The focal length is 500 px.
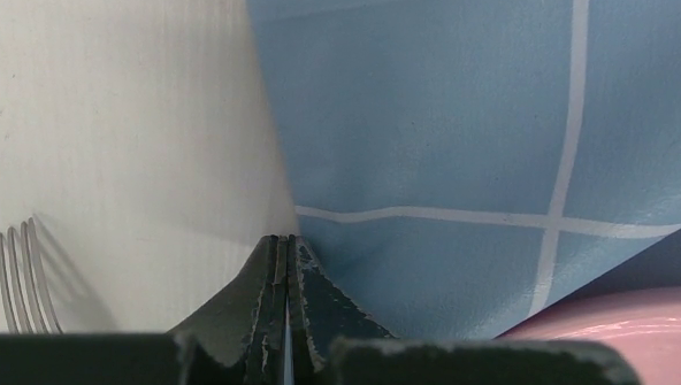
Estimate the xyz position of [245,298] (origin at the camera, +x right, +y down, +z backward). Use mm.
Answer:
(-17, 19, -91)

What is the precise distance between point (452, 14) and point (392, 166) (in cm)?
4.0

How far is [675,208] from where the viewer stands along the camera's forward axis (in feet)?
0.379

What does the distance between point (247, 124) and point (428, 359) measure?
0.369 feet

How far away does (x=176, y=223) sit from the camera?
0.499 ft

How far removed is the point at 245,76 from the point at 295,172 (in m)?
0.030

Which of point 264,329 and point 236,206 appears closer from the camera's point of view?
point 264,329

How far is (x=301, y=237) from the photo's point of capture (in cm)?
14.7

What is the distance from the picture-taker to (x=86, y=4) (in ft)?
0.414

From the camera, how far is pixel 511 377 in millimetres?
31

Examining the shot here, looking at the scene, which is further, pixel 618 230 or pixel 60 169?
pixel 60 169

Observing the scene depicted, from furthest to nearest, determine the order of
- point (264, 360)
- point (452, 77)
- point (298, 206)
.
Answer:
point (298, 206) → point (452, 77) → point (264, 360)

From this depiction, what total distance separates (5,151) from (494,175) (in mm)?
149

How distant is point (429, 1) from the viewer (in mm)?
113

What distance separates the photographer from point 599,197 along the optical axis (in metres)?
0.121

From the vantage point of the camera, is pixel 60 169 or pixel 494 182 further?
pixel 60 169

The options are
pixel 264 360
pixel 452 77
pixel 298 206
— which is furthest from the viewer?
pixel 298 206

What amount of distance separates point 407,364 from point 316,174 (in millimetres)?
108

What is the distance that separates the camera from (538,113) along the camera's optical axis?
118 millimetres

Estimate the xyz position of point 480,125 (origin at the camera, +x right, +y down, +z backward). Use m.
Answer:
(0.034, -0.017, -0.122)

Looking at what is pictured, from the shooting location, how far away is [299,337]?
0.075 m

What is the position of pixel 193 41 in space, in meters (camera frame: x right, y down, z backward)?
(-0.039, -0.041, -0.127)

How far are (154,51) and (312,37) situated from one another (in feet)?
0.146
